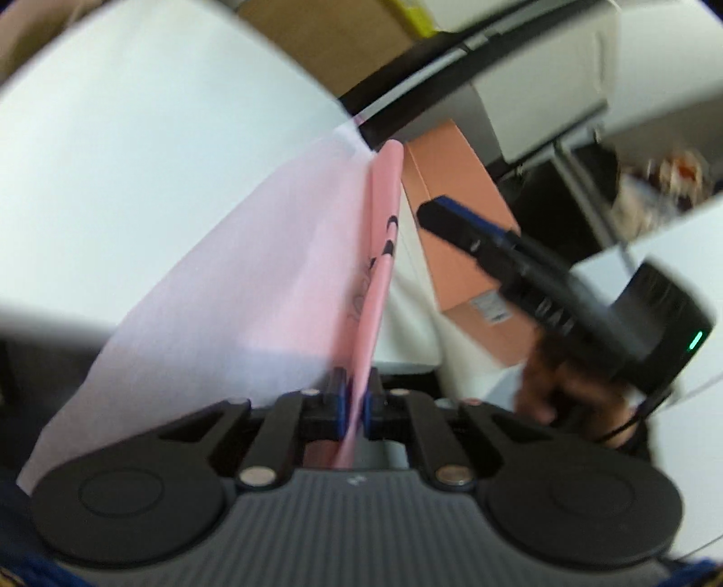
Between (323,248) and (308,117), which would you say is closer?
(323,248)

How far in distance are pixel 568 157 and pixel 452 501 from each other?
963mm

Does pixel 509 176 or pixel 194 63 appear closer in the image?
pixel 194 63

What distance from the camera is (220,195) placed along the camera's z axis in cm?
15.4

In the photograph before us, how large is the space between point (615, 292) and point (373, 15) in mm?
892

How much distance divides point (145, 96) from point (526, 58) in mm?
509

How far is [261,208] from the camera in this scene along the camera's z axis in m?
0.178

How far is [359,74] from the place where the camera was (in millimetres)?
816

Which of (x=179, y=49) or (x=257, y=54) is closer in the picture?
(x=179, y=49)

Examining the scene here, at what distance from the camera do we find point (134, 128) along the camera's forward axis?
117 millimetres

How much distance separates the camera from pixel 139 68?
12.6 centimetres

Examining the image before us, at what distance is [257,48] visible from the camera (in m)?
0.270

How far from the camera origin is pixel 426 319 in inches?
12.88

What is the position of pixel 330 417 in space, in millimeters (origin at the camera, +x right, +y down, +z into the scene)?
(-9, 36, 99)

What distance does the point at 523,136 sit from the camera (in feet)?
1.805

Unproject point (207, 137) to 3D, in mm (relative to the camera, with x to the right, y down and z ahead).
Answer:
(-87, -94, 160)

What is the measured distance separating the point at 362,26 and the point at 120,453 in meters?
0.982

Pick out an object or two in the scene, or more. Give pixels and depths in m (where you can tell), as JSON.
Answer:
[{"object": "shopping bag", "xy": [270, 279]}, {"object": "white chair seat", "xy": [134, 134], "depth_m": 0.116}, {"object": "orange cardboard box", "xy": [453, 270], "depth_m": 0.391}]
